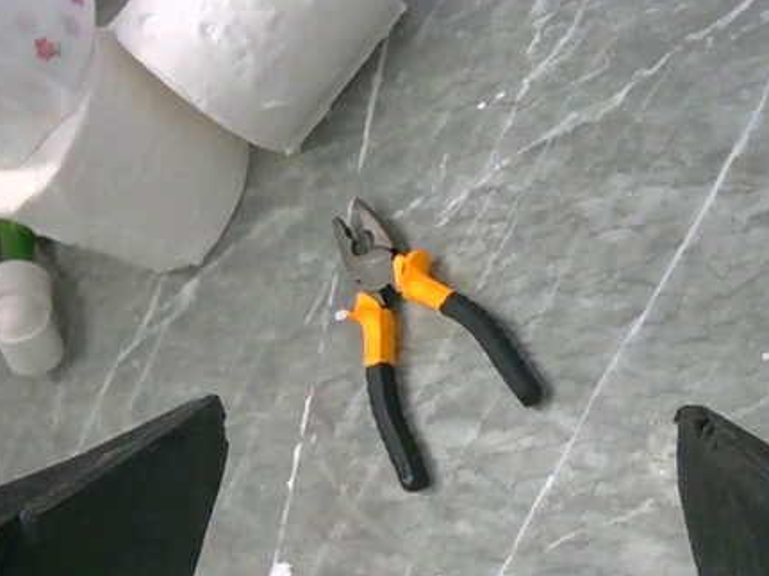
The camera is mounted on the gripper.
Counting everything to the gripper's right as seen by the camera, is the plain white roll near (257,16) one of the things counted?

no

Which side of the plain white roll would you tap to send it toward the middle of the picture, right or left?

left

